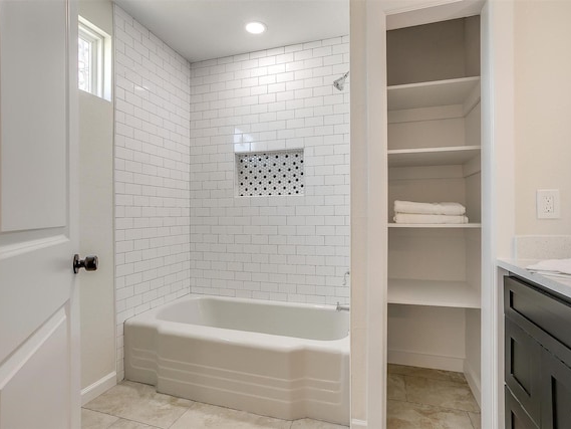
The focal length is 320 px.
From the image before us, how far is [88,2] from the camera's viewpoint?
2158mm

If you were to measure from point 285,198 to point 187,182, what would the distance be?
42.0 inches

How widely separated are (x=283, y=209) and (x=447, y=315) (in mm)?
1562

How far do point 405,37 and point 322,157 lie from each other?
3.52 feet

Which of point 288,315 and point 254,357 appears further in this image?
point 288,315

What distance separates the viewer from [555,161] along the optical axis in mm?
1394

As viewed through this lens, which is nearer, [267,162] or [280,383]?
[280,383]

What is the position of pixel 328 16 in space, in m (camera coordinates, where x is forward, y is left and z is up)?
(2.49, -0.34, 1.55)

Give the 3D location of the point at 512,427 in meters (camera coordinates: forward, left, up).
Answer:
(1.31, -0.93, -0.88)

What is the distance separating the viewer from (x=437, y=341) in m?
2.31

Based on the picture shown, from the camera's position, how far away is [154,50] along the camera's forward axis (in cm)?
277

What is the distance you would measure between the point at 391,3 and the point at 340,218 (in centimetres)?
164

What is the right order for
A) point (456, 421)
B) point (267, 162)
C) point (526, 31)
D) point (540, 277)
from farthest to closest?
1. point (267, 162)
2. point (456, 421)
3. point (526, 31)
4. point (540, 277)

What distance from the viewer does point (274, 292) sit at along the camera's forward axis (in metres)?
2.97

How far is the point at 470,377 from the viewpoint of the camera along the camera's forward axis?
2096mm

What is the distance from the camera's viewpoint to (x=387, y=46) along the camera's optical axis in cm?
229

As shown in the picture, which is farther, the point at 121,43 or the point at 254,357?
the point at 121,43

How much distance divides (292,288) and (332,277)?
0.39 m

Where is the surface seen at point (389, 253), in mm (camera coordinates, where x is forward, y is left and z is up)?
(2347, -770, -289)

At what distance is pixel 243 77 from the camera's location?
10.1 ft

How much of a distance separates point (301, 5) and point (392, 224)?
1.77 m

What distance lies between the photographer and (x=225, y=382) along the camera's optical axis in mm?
2017

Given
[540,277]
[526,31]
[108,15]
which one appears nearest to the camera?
[540,277]
